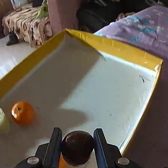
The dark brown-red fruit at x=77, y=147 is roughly 2.3 centimetres across.
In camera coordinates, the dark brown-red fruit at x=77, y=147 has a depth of 9.8 centimetres.
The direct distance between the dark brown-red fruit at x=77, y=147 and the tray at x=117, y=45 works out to 23.3 centimetres.
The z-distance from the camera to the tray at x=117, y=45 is 27.3 centimetres.
